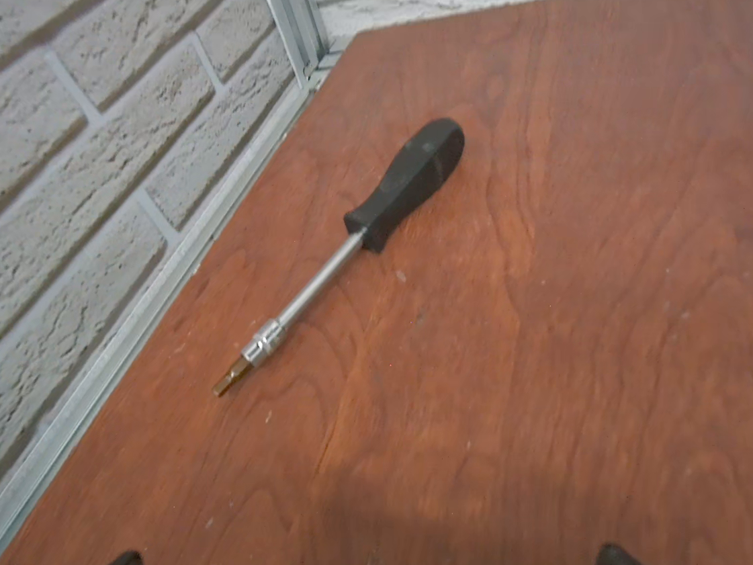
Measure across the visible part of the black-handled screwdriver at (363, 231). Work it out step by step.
Actual span ≈ 18.3 cm
Endpoints: (220, 396), (457, 125)
Apparent span = √((457 - 220)² + (396 - 125)²) = 360 px
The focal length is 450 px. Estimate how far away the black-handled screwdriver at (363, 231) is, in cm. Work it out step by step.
Depth = focal length × actual span / apparent span = 450 × 18.3 / 360 = 22.9 cm
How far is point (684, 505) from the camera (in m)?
0.134
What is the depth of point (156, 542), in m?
0.182
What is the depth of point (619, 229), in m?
0.201
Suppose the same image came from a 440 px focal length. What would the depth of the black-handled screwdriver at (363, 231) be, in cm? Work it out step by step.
Depth = focal length × actual span / apparent span = 440 × 18.3 / 360 = 22.4 cm
